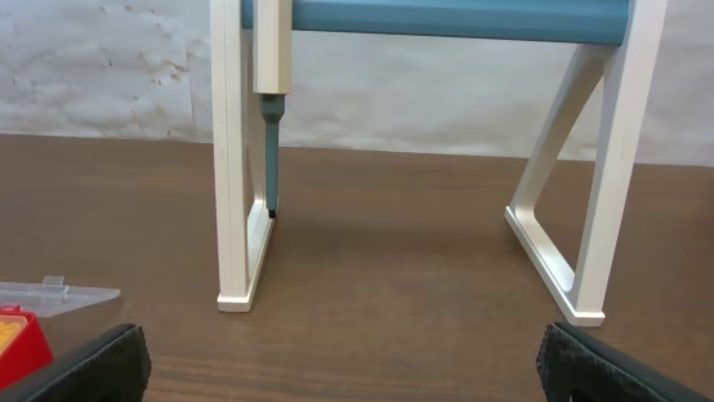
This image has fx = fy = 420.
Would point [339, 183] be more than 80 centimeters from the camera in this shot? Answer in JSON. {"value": false}
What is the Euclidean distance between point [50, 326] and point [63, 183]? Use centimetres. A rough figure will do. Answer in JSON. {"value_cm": 26}
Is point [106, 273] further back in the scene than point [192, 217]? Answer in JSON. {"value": false}
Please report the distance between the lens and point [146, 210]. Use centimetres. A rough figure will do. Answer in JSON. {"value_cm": 46}
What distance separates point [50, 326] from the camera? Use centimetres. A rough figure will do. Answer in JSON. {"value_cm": 31}
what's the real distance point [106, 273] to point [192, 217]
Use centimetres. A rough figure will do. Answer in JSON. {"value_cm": 11}
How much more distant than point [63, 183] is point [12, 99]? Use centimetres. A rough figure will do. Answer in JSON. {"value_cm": 10}
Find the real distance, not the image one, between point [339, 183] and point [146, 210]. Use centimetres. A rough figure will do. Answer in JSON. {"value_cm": 23}
